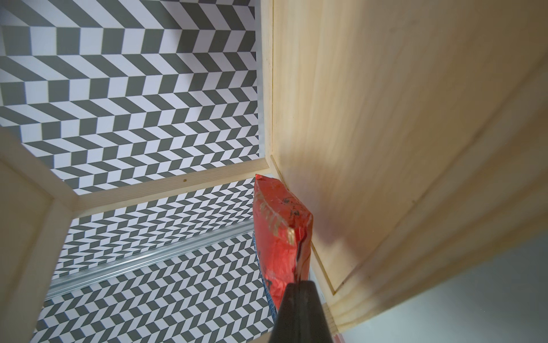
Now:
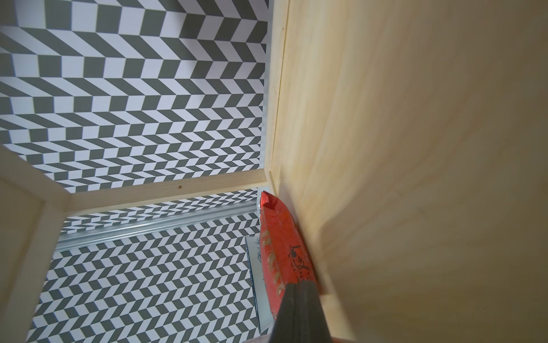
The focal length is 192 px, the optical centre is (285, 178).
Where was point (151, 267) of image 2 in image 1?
[157, 300]
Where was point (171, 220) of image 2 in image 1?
[176, 247]
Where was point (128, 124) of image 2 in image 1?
[131, 144]
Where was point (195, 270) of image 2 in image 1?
[204, 297]
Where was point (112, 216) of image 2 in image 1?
[115, 249]
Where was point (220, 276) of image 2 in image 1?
[230, 300]
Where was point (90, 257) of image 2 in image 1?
[92, 297]
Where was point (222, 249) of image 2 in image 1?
[229, 272]
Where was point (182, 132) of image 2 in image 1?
[182, 147]
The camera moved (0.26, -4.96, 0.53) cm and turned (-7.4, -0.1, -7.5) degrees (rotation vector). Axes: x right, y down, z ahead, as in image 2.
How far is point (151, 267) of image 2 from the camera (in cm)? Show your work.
Same point in image 1: (157, 300)
Lens distortion: small, but non-square pixels can throw off triangulation
Depth by eye ~ 56.3 cm
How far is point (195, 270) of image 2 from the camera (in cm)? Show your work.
Same point in image 1: (204, 297)
Lens distortion: small, but non-square pixels can throw off triangulation
Depth by eye ~ 59.2 cm
